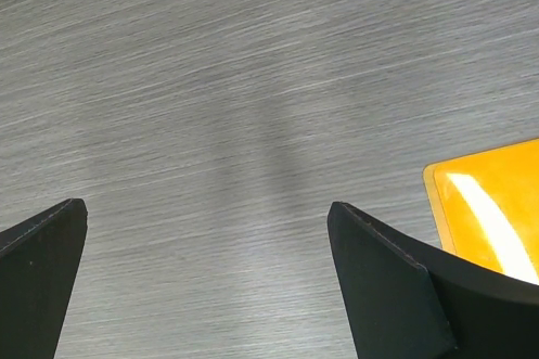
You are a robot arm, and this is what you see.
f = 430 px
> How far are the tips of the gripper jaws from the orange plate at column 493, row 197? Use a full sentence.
From the end effector fingertips to the orange plate at column 493, row 197 it is 212 mm.
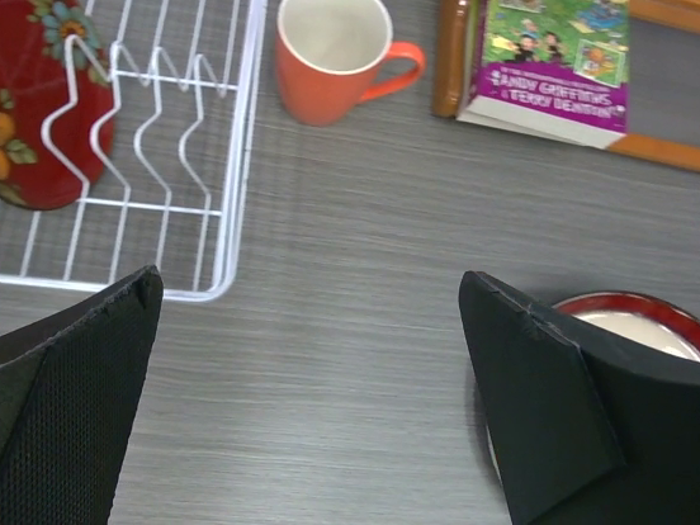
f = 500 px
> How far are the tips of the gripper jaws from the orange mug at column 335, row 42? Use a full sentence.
From the end effector fingertips to the orange mug at column 335, row 42 it is 317 mm.
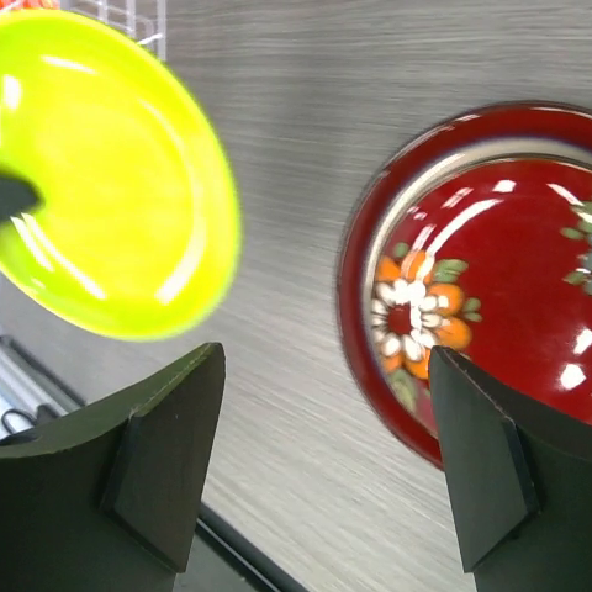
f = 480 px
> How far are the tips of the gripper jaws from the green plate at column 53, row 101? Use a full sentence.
From the end effector fingertips to the green plate at column 53, row 101 it is 176 mm.
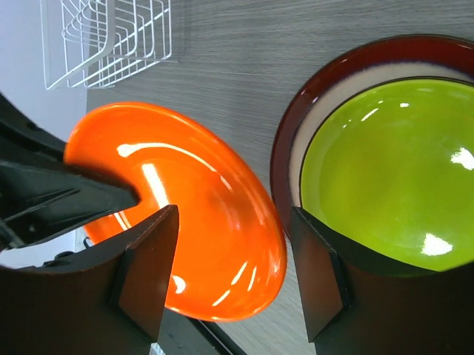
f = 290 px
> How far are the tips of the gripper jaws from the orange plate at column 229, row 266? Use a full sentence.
From the end effector fingertips to the orange plate at column 229, row 266 it is 45 mm.
